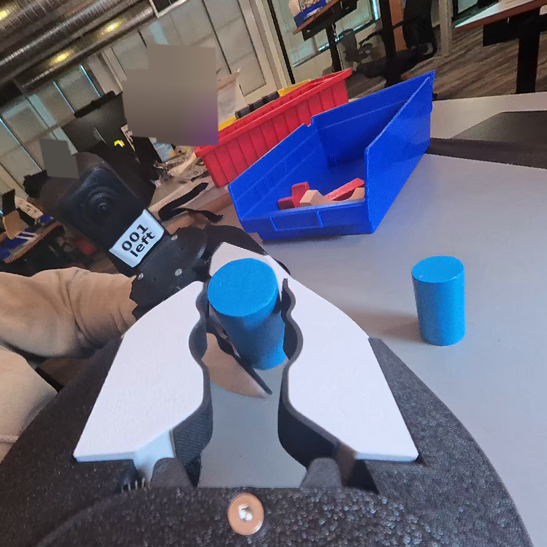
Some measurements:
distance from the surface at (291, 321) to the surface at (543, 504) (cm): 15.7
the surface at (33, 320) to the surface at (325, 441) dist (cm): 41.3
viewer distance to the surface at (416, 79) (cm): 51.6
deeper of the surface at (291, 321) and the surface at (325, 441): surface at (291, 321)
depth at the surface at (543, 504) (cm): 14.2
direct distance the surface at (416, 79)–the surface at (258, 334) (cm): 54.8
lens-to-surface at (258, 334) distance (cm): 12.6
